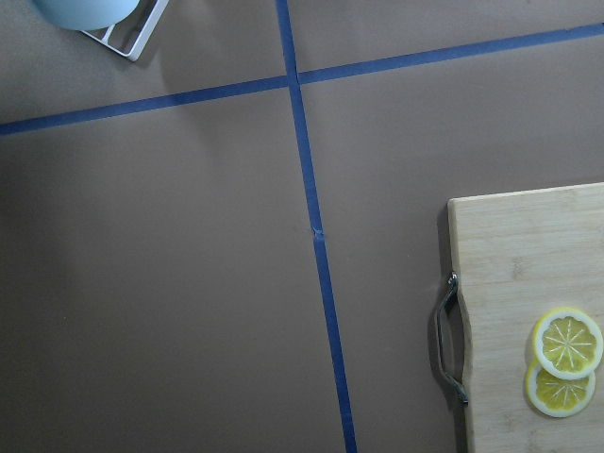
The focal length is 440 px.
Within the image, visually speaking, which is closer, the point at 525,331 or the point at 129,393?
the point at 525,331

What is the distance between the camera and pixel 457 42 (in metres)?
0.37

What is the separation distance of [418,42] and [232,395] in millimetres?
347

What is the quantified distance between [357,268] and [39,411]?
31.6 cm

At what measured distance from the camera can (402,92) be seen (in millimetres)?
374

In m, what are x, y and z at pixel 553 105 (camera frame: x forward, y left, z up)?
(0.371, -0.213, 0.105)

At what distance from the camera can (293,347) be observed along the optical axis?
0.39 meters

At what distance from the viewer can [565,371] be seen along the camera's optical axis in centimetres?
35.7

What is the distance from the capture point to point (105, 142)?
38.2 centimetres

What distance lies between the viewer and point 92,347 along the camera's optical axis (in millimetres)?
393

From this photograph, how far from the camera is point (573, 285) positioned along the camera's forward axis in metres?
0.36

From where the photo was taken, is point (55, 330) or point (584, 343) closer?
point (584, 343)

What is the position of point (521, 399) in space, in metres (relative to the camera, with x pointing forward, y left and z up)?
(0.370, -0.185, -0.144)

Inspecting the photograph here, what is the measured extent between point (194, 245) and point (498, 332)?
0.27 meters

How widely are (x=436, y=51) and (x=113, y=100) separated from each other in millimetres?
280

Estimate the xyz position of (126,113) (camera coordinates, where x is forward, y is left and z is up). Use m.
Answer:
(0.380, 0.152, 0.100)

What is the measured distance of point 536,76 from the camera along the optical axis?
370mm

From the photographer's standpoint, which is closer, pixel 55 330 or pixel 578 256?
pixel 578 256

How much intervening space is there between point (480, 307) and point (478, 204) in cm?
8.6

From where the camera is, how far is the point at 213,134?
38.0 cm

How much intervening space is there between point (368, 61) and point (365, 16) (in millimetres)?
38
